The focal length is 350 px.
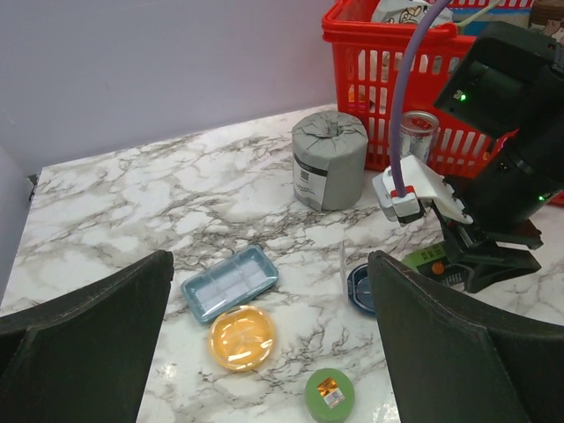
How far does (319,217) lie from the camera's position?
0.527m

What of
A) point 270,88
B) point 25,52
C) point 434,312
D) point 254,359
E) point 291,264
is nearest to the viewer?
point 434,312

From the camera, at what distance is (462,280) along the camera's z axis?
0.371 m

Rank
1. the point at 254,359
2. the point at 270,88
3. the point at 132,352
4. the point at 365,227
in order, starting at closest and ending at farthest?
1. the point at 132,352
2. the point at 254,359
3. the point at 365,227
4. the point at 270,88

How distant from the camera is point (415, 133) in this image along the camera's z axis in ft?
1.436

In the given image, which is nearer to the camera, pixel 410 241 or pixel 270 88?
pixel 410 241

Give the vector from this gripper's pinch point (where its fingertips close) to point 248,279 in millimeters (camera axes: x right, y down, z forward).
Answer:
(-41, 65, 300)

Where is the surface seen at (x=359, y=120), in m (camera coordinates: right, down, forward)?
(0.108, -0.138, 0.497)

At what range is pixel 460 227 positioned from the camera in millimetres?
296

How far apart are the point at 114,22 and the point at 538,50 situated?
58.7cm

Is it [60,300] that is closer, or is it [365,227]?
[60,300]

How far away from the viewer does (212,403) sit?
0.356 metres

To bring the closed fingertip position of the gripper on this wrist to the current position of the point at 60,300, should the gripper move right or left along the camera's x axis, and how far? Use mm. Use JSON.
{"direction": "left", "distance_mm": 55}

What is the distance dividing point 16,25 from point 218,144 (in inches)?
13.85

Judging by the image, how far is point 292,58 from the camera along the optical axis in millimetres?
683

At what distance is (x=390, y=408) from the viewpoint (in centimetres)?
34.3

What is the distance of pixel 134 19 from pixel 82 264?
399mm

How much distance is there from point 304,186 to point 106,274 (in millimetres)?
307

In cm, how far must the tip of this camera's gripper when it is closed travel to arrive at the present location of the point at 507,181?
23.5

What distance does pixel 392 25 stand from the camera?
39.8cm

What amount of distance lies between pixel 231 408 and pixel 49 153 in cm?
59.9

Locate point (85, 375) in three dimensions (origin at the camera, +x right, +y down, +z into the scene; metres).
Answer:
(-0.050, 0.040, 0.085)

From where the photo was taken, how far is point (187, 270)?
47.5cm

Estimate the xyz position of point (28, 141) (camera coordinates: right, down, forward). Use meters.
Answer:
(-0.477, -0.139, 0.636)

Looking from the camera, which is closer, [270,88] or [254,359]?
[254,359]

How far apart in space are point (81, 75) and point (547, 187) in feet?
2.232

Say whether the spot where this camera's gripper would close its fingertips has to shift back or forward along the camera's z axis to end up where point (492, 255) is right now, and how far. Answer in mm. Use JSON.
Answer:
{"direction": "forward", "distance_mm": 147}
